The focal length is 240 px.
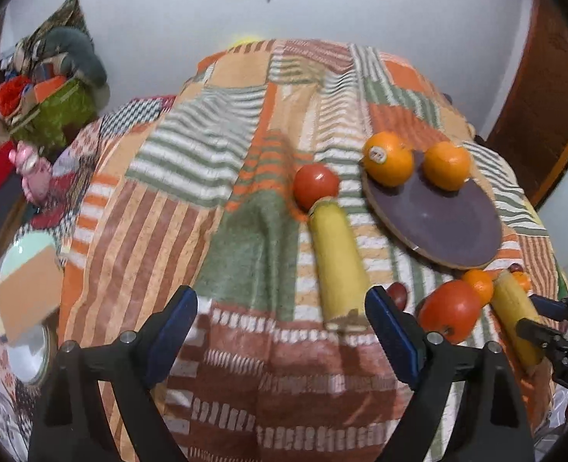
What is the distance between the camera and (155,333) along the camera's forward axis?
0.07 metres

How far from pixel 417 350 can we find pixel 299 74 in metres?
0.47

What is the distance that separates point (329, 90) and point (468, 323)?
438 mm

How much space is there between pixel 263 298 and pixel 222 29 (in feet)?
4.29

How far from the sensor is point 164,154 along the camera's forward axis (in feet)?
0.73

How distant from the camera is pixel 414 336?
7.1 cm

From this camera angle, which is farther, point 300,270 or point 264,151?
point 264,151

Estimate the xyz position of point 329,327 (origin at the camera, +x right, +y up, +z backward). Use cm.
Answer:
(3.1, -6.6, -15.1)

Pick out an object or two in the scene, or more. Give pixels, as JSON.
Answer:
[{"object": "pink toy", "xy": [34, 172]}, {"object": "brown door", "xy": [543, 91]}]

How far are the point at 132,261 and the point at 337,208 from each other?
186mm

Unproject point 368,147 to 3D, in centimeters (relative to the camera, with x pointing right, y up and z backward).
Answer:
(9.0, 8.8, -22.9)

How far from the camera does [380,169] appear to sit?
224 mm

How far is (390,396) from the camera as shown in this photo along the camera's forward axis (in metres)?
0.12

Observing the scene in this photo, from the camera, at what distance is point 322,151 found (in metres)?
0.29

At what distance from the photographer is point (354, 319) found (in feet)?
0.47

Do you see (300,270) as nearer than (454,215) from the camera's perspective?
Yes

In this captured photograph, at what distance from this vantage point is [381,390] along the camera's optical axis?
122mm

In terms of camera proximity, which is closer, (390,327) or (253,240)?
(390,327)
